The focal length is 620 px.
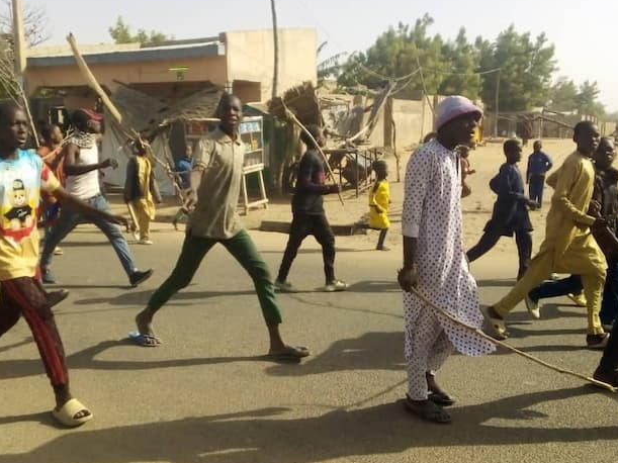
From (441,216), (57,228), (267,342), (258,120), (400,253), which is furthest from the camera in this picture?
(258,120)

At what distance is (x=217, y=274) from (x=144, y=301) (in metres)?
1.30

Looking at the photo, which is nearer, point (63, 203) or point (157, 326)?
point (63, 203)

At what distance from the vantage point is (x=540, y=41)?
5197 cm

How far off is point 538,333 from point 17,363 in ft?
12.6

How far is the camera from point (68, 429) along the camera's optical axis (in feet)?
10.6

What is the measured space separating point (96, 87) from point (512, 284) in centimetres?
774

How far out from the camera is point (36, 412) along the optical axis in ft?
11.2

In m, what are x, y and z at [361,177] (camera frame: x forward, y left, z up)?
(16.20, -1.38, 1.43)

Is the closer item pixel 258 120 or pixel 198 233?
pixel 198 233

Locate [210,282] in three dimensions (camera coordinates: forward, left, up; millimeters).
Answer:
(6507, 1041, -540)

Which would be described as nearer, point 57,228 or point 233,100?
point 233,100

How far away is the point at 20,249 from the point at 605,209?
4.13 m

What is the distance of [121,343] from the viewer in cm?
457

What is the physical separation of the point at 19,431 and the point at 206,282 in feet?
11.0

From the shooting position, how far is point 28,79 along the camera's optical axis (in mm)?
16874

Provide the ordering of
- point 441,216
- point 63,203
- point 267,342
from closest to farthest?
point 441,216
point 63,203
point 267,342

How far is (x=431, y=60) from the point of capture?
48.4m

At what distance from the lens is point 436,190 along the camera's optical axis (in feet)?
10.3

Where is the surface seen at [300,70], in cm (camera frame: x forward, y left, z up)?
(1855, 25, 491)

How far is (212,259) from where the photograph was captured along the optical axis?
7754 millimetres

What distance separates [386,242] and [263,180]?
6.12 m

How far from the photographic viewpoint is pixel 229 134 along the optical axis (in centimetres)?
409
